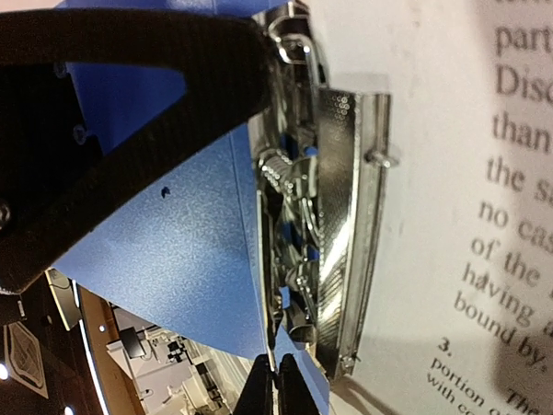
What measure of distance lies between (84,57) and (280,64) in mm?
31

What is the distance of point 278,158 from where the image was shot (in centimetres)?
6.1

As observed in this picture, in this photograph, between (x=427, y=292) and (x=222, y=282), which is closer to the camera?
(x=427, y=292)

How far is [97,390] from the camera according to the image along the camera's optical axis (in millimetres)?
3258

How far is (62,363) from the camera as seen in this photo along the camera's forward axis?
10.363 ft

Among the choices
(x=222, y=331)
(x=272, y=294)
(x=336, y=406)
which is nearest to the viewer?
(x=336, y=406)

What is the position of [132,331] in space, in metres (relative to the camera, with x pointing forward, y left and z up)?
(3.226, 1.675, -1.460)

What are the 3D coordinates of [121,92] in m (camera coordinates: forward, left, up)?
(0.086, 0.048, 0.036)

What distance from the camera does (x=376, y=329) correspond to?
0.053m

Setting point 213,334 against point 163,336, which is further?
point 163,336

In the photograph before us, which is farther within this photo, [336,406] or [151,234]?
[151,234]

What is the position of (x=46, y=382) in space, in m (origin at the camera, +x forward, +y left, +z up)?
(2.594, 2.685, -2.064)

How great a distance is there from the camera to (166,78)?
8.2 cm

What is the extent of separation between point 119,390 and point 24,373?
146.4 centimetres

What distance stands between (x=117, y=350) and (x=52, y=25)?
4.040 m

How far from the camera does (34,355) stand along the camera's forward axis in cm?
270.7

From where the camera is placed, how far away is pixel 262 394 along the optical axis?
0.238ft

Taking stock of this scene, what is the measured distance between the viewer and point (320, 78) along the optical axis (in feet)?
0.147

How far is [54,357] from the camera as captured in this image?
3107 mm

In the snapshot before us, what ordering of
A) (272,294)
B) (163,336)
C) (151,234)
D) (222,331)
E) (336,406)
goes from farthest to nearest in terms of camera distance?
(163,336), (222,331), (151,234), (272,294), (336,406)

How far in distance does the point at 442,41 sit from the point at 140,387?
3.968 metres
